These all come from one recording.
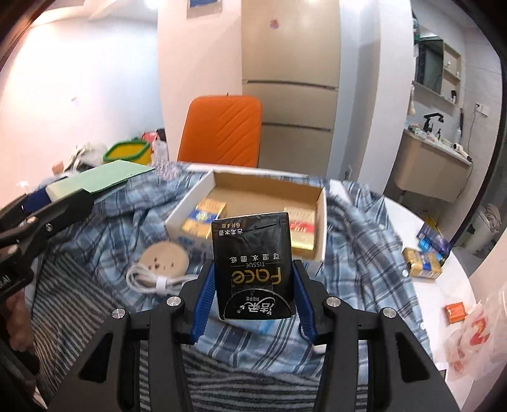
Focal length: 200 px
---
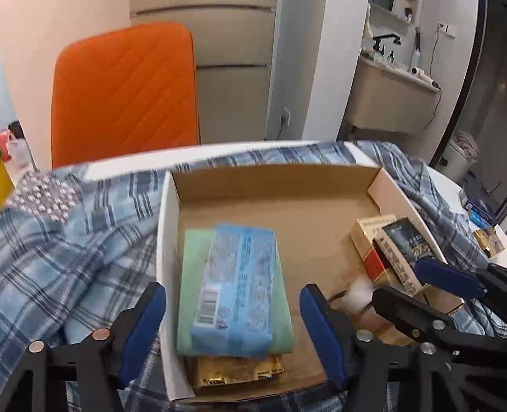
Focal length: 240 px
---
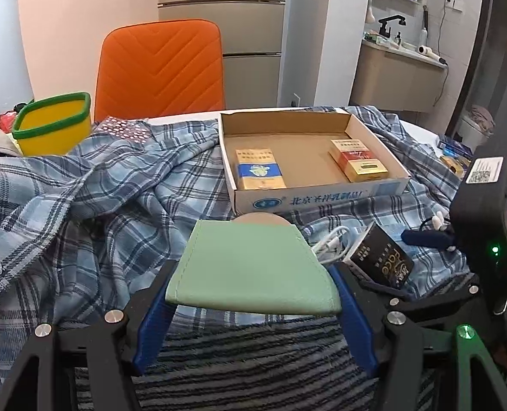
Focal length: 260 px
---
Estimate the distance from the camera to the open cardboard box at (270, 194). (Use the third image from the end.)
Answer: 0.406 meters
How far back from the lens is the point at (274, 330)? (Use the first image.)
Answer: 0.202 meters
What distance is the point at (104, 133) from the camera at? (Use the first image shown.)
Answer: 2.007 meters
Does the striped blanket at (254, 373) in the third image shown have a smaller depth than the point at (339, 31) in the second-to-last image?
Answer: yes
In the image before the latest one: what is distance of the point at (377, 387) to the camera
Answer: 0.047 meters
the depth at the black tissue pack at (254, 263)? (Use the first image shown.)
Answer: 0.109 meters
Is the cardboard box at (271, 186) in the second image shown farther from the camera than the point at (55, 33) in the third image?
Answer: no
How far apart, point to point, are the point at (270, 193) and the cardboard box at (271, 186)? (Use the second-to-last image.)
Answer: 0.008 meters
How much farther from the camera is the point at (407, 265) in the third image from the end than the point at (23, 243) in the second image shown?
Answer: 0.105 meters
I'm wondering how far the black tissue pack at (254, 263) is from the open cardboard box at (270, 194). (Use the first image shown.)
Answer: 0.307 meters
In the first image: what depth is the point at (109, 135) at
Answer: 2.110 meters
